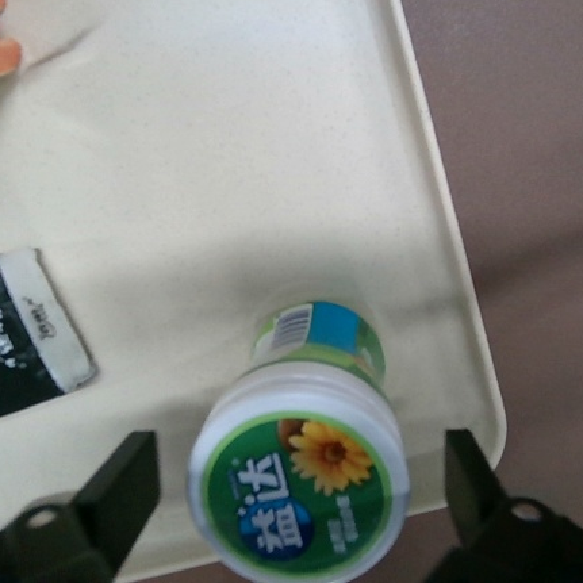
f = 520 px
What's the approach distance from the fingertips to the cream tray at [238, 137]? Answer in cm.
4.4
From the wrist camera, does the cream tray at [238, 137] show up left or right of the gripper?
left
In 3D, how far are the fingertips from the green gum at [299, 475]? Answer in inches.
1.4
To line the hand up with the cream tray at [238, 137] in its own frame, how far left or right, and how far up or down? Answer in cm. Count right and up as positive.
[-2.6, 9.2]
